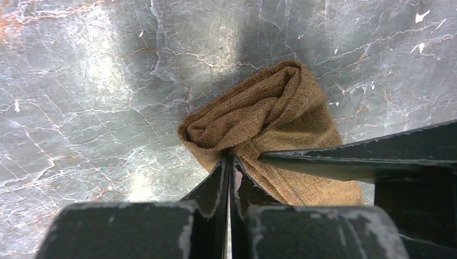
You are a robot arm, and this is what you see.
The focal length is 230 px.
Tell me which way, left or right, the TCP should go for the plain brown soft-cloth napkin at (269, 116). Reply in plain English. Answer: Easy: right.
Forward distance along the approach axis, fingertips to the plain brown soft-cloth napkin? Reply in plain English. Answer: Roughly 1.4 centimetres.
